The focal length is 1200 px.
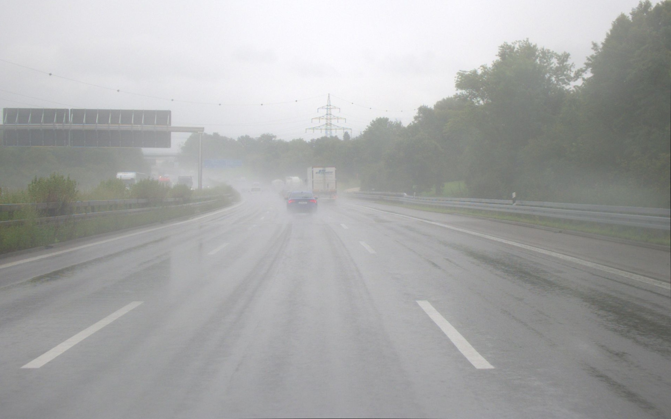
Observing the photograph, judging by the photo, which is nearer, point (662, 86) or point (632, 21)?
point (662, 86)

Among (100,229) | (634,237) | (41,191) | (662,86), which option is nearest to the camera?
(634,237)

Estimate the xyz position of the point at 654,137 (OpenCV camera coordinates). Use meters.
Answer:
(19.81, -4.17, 73.78)

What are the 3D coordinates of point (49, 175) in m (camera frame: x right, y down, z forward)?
(-8.58, -0.89, 36.22)

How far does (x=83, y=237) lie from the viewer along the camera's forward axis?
36053mm

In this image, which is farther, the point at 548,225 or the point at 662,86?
the point at 662,86

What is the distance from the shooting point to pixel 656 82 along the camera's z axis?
71.3 meters

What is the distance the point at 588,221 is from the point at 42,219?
62.0ft

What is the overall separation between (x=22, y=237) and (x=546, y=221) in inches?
890

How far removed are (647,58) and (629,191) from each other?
54.5ft

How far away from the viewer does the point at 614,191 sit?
59.3 meters

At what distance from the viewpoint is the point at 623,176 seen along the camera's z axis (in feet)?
214

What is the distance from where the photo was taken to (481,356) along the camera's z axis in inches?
430

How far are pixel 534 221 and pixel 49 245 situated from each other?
21845 mm

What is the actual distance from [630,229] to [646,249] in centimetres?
639

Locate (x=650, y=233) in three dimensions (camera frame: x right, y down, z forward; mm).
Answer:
(8734, 766, 32964)

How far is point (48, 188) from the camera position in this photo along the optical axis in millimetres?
36262

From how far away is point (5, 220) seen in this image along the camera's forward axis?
28.7m

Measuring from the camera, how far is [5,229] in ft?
89.0

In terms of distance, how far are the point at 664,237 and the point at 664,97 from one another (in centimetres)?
4272

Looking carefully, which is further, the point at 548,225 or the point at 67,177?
the point at 548,225

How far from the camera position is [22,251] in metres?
28.8

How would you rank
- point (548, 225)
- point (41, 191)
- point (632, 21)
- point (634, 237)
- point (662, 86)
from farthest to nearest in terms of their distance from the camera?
point (632, 21) → point (662, 86) → point (548, 225) → point (41, 191) → point (634, 237)
